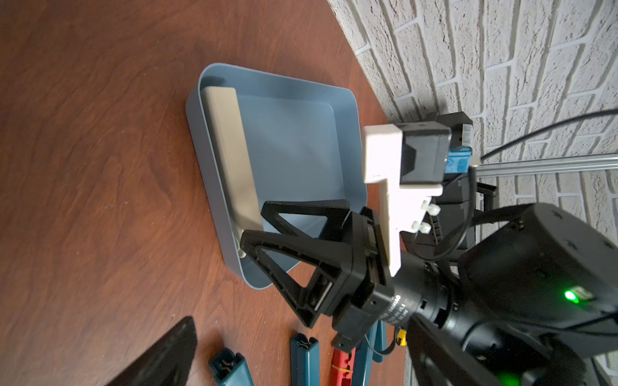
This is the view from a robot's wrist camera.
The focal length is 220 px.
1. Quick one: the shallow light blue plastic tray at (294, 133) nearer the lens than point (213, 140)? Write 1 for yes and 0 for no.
0
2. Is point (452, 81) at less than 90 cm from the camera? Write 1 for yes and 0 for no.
1
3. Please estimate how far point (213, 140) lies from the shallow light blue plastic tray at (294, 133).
around 13.8 cm
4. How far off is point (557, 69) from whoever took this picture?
around 44.1 cm
